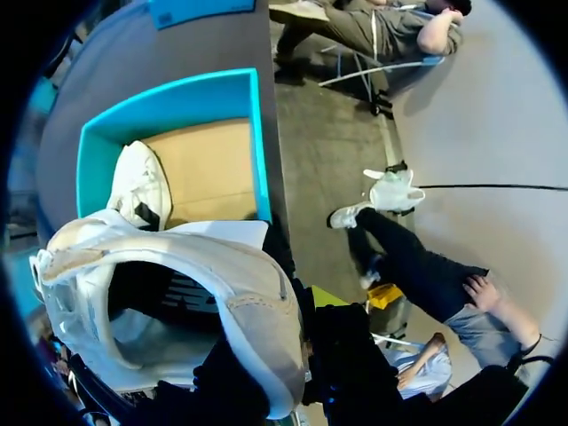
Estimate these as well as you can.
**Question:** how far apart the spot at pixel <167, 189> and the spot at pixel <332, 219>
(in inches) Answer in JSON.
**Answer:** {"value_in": 39.5}

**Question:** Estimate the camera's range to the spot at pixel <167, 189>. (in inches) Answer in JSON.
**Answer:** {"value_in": 10.6}

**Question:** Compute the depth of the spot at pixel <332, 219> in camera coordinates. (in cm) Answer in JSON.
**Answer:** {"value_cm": 116.3}

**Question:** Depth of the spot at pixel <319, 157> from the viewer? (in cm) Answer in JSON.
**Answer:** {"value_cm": 115.4}

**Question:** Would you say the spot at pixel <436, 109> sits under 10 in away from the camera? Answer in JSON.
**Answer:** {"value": false}

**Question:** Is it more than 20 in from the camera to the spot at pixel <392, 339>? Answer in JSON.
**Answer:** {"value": true}

